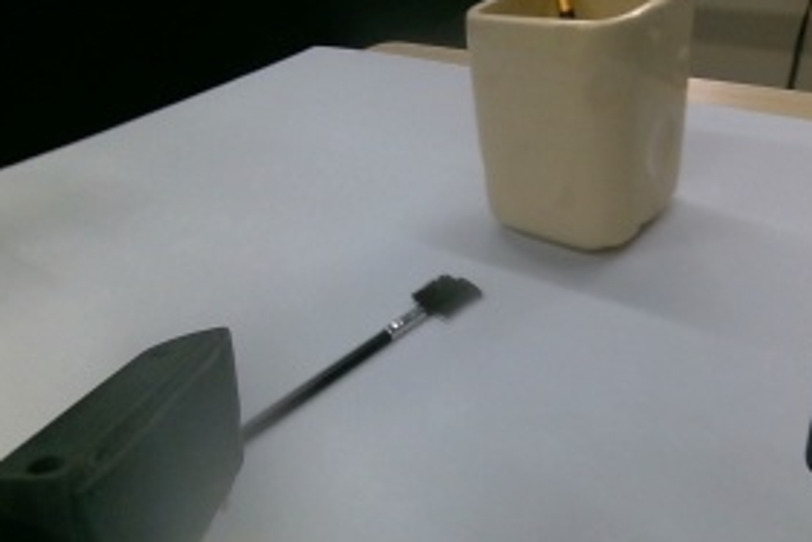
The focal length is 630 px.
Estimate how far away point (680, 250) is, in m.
0.30
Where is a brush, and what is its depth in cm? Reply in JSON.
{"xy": [448, 291], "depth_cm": 29.9}
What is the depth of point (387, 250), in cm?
33.8
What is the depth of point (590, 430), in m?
0.22
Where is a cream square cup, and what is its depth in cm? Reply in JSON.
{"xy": [581, 79], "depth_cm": 25.2}
